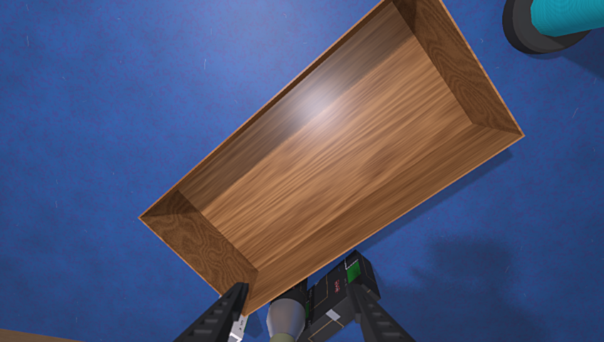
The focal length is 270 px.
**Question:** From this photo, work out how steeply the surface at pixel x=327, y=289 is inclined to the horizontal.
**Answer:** 90 degrees.

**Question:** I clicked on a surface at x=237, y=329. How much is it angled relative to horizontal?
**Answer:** 90 degrees.

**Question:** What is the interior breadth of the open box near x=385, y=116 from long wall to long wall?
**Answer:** 7 inches.

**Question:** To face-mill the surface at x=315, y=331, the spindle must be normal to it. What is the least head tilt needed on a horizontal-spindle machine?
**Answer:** 90 degrees.

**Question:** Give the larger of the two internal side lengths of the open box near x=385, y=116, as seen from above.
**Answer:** 14 inches.

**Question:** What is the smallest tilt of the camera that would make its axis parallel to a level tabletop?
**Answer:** 72 degrees.

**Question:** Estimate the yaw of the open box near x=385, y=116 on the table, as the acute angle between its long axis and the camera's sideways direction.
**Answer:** 40 degrees.

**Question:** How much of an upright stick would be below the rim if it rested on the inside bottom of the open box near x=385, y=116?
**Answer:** 3 inches.

